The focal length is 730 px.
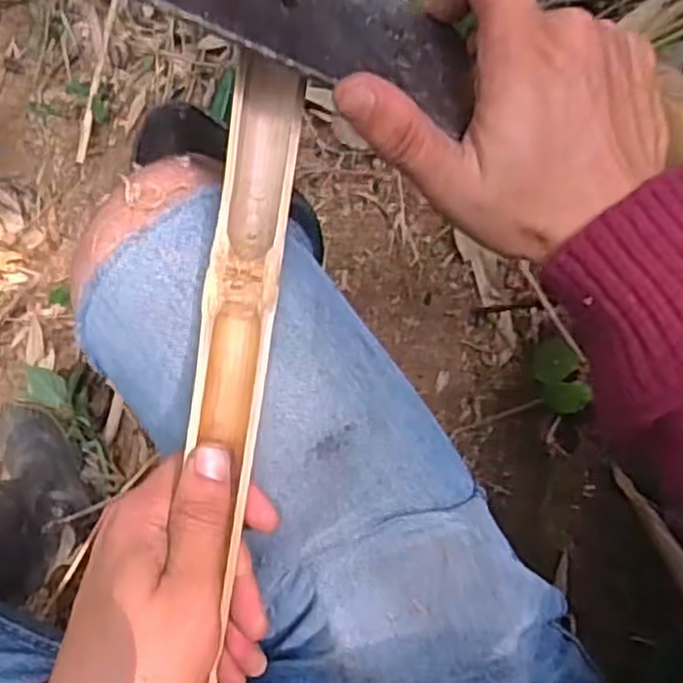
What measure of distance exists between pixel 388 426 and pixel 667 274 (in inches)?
4.92

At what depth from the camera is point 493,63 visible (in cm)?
31.6

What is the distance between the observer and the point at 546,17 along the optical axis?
12.42 inches

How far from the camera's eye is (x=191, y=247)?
1.064 ft

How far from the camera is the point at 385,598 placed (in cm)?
34.2

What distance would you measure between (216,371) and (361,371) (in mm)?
70

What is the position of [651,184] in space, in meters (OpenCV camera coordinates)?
(0.117, -0.058, 0.326)

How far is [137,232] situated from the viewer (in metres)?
0.325

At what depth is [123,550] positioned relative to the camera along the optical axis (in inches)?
10.62

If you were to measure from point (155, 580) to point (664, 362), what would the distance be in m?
0.213

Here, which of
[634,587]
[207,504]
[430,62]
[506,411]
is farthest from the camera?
[506,411]

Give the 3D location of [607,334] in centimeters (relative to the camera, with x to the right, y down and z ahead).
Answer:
(10.4, 0.1, 32.5)

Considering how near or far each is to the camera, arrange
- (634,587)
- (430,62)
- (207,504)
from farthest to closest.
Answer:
(634,587), (430,62), (207,504)

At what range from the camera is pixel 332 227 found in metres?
0.796

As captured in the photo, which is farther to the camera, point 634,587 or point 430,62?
point 634,587

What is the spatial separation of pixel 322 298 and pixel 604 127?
130mm

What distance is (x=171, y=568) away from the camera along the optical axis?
271 millimetres

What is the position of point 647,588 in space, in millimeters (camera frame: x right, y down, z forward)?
(198, 169, 515)

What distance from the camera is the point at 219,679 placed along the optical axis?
299 millimetres

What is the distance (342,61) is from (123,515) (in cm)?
20.2

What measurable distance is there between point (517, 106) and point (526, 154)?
1.8 centimetres

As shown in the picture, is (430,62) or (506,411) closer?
(430,62)
